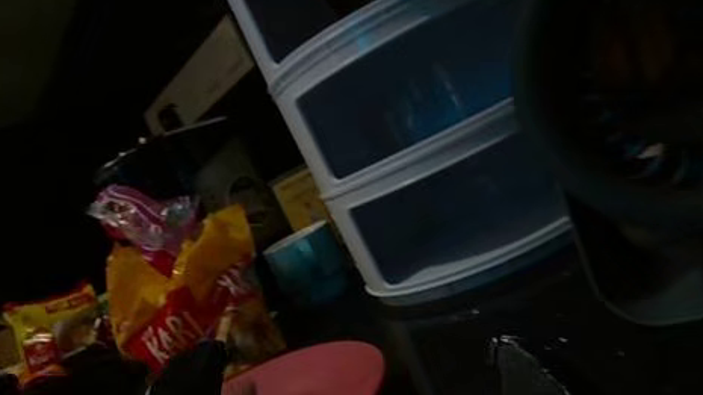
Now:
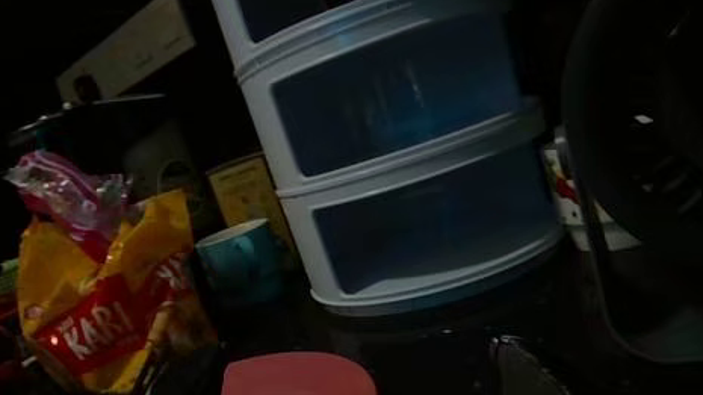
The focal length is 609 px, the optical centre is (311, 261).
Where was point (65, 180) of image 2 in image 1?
[133, 209]
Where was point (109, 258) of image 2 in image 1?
[175, 272]
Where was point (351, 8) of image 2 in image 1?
[355, 18]
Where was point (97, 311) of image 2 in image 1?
[170, 320]
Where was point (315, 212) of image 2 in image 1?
[351, 211]
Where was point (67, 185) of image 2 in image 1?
[135, 213]
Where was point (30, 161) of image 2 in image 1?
[105, 196]
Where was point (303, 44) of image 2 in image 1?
[317, 58]
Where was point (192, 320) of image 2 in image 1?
[256, 321]
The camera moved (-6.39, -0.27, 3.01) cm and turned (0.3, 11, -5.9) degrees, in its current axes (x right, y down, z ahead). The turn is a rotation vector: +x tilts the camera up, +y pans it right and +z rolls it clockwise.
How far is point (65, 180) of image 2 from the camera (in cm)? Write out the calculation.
In image 1: (133, 209)
Lens distortion: small
With the camera's turn undone = (133, 209) rotated by (-0.3, -11, 5.9) degrees = (4, 182)
Disparity in x = 4 - 65 = -61 px
Pixels from centre = 4 - 311 = -307 px
Depth = (focal length · move right - pixels from centre · move ahead) / disparity = (609 · (-6.39) - (-307) · 3.01) / (-61) = (-3891.51 - (-924.07)) / (-61) = -2967.44 / (-61) = 48.6 cm
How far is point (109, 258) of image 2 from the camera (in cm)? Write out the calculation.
In image 1: (175, 272)
Lens distortion: small
With the camera's turn undone = (175, 272) rotated by (-0.3, -11, 5.9) degrees = (45, 255)
Disparity in x = 45 - 109 = -64 px
Pixels from centre = 45 - 311 = -266 px
Depth = (focal length · move right - pixels from centre · move ahead) / disparity = (609 · (-6.39) - (-266) · 3.01) / (-64) = (-3891.51 - (-800.66)) / (-64) = -3090.85 / (-64) = 48.3 cm
